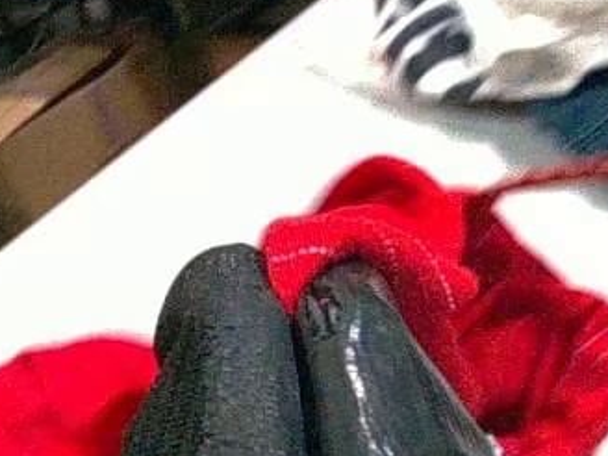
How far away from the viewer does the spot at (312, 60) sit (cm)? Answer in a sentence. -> It's about 79.9 cm away.
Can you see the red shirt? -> Yes.
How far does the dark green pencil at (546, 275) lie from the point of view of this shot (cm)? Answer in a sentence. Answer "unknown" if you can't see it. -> unknown
